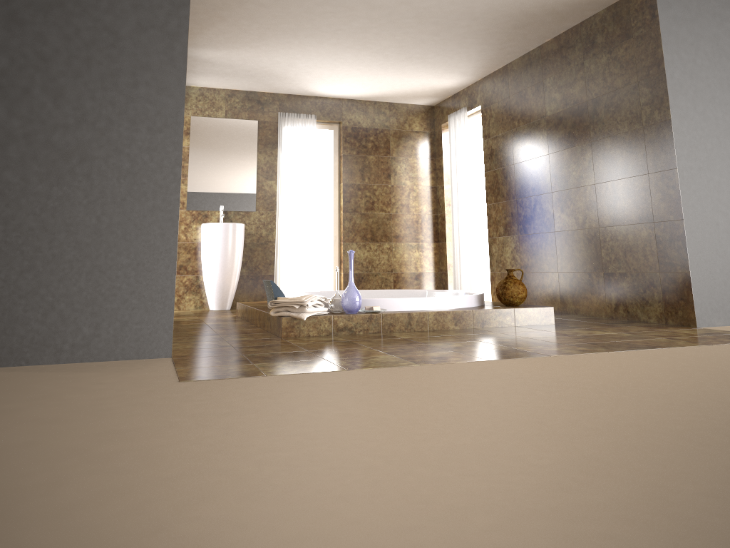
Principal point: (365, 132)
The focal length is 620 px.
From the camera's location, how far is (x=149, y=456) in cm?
141

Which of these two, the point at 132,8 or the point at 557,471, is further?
the point at 132,8

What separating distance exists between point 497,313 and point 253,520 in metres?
3.51

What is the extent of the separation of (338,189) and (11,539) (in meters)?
6.62

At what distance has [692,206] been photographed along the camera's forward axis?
4.30 m

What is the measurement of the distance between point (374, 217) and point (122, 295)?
4747mm

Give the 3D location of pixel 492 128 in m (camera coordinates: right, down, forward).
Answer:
(1.39, -0.04, 6.72)

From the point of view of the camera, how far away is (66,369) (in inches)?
106

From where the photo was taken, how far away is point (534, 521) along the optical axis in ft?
3.36

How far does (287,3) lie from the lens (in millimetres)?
4965

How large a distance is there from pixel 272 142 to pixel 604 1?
4014 mm

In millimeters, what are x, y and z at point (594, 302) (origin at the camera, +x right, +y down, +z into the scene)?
(1879, 1388, 5035)

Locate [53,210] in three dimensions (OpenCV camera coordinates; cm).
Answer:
(-150, 38, 297)

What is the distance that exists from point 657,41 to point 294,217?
14.1 ft

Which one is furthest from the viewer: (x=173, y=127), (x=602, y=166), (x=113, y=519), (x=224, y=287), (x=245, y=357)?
(x=224, y=287)

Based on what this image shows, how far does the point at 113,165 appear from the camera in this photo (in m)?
3.10

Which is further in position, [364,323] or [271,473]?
[364,323]

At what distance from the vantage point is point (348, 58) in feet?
20.6

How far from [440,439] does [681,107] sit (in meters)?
3.73

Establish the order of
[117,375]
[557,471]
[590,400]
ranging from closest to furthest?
[557,471]
[590,400]
[117,375]

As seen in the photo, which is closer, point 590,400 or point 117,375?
point 590,400

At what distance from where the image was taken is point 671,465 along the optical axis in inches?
51.2

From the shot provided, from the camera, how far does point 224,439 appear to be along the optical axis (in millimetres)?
1550
